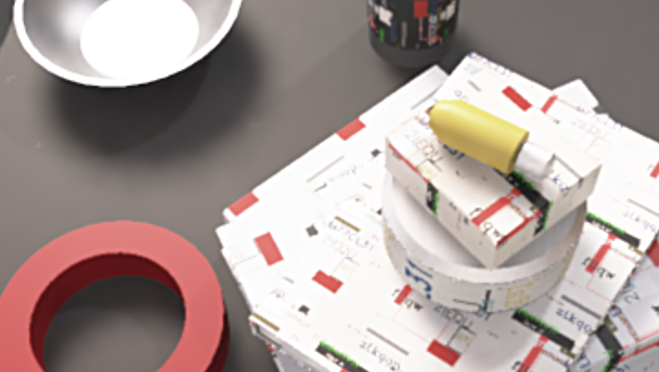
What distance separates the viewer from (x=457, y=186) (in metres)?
0.382

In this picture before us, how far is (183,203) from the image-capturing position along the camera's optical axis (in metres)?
0.537

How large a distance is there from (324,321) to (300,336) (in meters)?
0.012

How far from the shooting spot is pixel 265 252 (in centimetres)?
45.5

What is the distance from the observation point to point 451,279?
1.286 ft

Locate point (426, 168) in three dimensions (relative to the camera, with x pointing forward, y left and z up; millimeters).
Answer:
(388, -38, 7)

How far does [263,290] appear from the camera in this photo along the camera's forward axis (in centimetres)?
44.4

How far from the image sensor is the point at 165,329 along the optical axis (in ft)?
1.622

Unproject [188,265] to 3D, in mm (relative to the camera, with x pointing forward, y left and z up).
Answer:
(487, 69, -39)

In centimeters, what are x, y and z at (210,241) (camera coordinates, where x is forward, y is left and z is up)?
(52.2, 6.3, -3.0)

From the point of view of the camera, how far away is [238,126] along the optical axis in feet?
1.850

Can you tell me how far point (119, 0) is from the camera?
2.026 feet

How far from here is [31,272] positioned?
48.9cm
